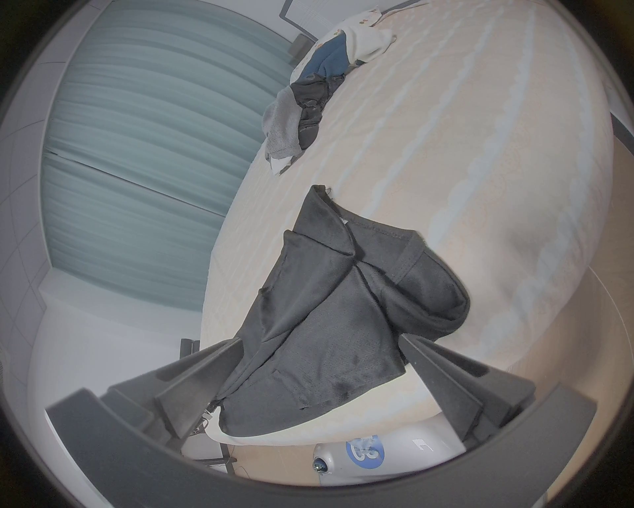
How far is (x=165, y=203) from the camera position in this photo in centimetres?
125.7

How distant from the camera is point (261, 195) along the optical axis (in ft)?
1.73

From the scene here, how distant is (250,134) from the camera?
122.7 cm

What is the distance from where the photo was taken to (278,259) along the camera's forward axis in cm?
28.2

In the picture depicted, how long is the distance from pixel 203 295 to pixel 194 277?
350mm

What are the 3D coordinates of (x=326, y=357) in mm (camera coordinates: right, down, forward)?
(9, 91, 138)

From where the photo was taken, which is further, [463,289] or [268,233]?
[268,233]

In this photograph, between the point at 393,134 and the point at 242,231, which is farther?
the point at 242,231

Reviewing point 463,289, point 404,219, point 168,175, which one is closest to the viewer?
point 463,289

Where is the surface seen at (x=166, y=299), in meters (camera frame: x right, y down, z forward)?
(-2.057, 0.612, 1.840)

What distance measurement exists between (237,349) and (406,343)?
0.09 meters

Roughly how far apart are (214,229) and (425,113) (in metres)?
1.90

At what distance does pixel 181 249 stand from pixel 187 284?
1.799 ft

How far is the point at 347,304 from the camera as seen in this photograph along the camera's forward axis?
14.9 cm

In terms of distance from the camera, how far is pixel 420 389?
0.298 feet

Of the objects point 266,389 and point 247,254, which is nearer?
point 266,389

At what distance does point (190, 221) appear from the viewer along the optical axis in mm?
1467

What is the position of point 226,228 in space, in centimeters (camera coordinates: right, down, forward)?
(-58.8, -17.2, 103.4)

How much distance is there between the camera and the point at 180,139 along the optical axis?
101.3 cm

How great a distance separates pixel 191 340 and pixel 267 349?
8.329 feet

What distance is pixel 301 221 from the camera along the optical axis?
24.1 cm

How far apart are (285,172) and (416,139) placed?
34.2 centimetres

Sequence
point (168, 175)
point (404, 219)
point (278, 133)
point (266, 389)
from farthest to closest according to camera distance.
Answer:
point (168, 175) → point (278, 133) → point (266, 389) → point (404, 219)
